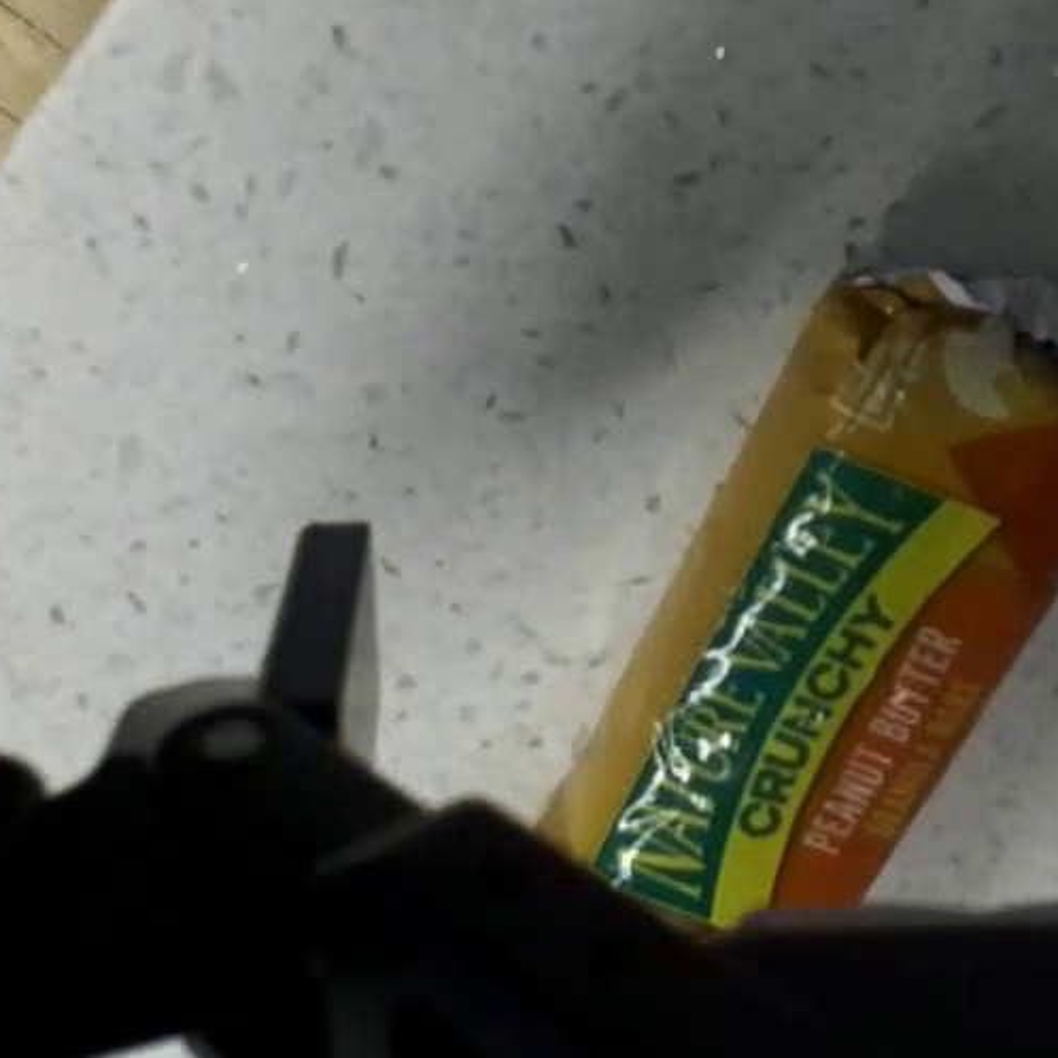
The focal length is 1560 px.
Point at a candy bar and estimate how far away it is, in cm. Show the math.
Position in the image: (825, 649)
Edges: (708, 515), (999, 681)
Size in pixels = sqrt((999 - 708)^2 + (681 - 515)^2) = 335 px
Real size: about 4.1 cm
Distance = focal length * real size / size in pixels = 1560 * 4.1 / 335 = 19.1 cm
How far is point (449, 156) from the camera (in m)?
0.192
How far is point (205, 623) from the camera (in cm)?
21.4
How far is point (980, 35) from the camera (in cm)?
19.1
